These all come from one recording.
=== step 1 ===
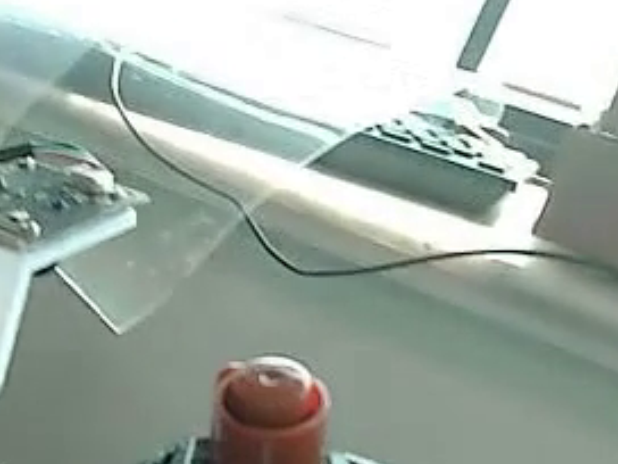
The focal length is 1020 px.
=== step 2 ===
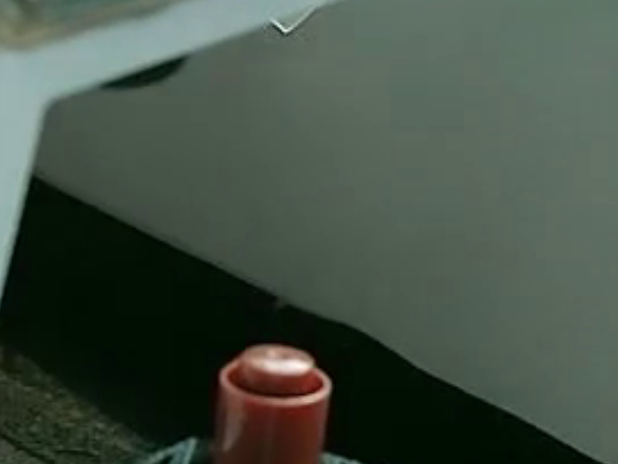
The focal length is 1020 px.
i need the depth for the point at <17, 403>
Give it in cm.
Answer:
45.0 cm
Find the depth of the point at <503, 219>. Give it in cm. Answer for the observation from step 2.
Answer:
40.3 cm
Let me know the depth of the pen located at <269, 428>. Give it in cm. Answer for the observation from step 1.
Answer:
11.8 cm
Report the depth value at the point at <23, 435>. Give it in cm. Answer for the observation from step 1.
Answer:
62.0 cm
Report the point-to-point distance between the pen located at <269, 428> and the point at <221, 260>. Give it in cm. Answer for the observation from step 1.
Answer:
43.0 cm
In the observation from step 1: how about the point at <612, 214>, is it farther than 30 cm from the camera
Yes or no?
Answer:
Yes
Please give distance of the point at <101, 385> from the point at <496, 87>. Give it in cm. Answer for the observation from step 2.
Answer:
21.9 cm
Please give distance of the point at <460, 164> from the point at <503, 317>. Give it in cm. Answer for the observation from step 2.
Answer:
6.7 cm
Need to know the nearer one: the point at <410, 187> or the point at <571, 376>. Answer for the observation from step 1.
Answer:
The point at <571, 376>
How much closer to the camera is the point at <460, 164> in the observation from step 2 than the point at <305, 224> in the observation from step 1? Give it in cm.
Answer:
11.9 cm
